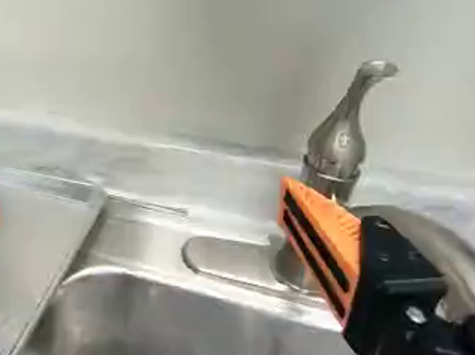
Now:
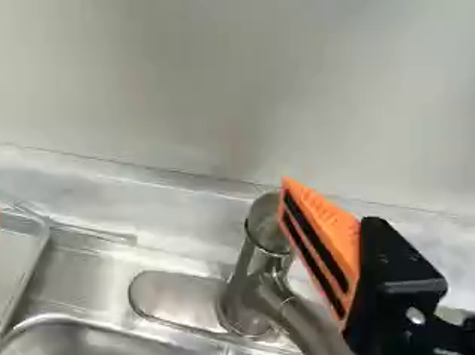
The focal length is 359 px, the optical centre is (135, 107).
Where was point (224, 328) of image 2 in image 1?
[279, 284]
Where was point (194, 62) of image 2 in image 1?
[252, 25]
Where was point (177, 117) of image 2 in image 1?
[233, 82]
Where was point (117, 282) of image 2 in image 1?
[170, 245]
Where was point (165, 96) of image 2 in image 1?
[224, 61]
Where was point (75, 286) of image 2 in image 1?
[130, 245]
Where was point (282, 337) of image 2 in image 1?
hidden
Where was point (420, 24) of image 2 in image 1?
out of view
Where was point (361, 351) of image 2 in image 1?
on the gripper
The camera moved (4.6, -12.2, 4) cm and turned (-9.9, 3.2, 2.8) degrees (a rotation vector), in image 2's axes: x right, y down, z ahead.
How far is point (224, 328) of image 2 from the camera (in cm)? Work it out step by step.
In image 1: (279, 284)
Lens distortion: small
Without the rotation = (279, 284) rotated by (9.9, -3.2, -2.8) degrees = (254, 204)
Disparity in y = 204 − 328 = -124 px
Pixels from centre = 204 − 107 = 97 px
Depth = (focal length × move down − pixels from centre × move ahead) / disparity = (359 × (-12.2) − 97 × 4) / (-124) = (-4379.8 − 388) / (-124) = -4767.8 / (-124) = 38.5 cm
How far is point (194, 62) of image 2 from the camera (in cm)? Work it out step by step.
In image 1: (252, 25)
Lens distortion: small
Without the rotation = (252, 25) rotated by (9.9, -3.2, -2.8) degrees = (230, -47)
Disparity in y = -47 − 62 = -109 px
Pixels from centre = -47 − 107 = -154 px
Depth = (focal length × move down − pixels from centre × move ahead) / disparity = (359 × (-12.2) − (-154) × 4) / (-109) = (-4379.8 − (-616)) / (-109) = -3763.8 / (-109) = 34.5 cm
